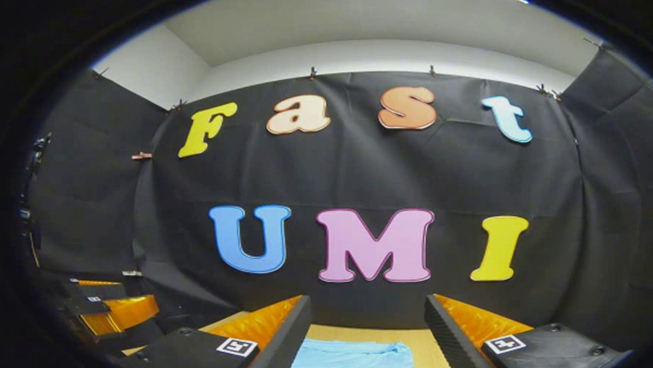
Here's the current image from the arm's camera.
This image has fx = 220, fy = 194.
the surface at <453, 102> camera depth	65.4 cm.
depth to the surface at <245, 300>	79.5 cm.
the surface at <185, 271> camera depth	74.5 cm.
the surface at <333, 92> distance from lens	79.1 cm.
